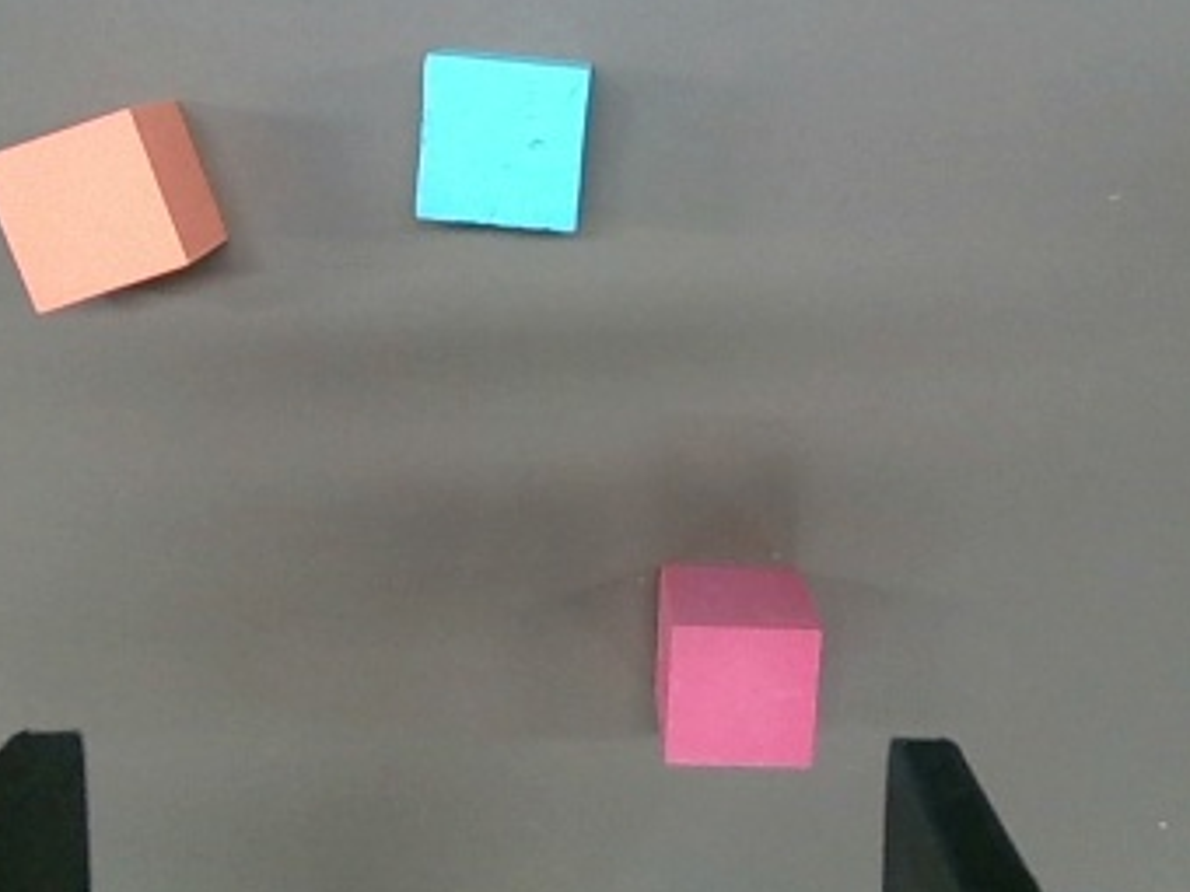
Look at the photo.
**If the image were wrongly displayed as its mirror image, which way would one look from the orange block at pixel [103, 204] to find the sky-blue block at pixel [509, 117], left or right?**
left

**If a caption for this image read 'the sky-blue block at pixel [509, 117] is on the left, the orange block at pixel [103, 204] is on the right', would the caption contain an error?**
yes

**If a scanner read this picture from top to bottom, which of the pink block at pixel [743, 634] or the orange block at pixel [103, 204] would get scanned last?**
the pink block

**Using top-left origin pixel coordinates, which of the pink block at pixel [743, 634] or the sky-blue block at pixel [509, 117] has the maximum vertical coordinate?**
the pink block

